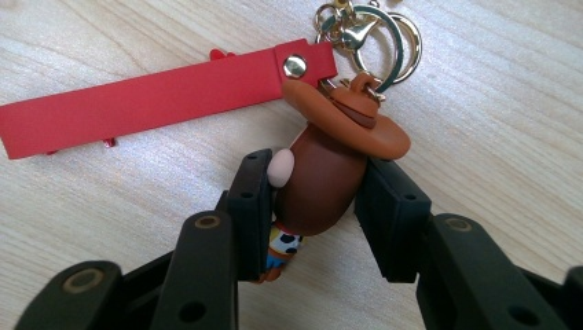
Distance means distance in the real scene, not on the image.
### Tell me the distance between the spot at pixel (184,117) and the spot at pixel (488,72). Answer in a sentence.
It comes to 106 mm.

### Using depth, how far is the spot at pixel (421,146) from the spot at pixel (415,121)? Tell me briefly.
Around 9 mm, point to point.

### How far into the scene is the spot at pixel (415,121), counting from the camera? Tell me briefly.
Somewhere near 107 mm.

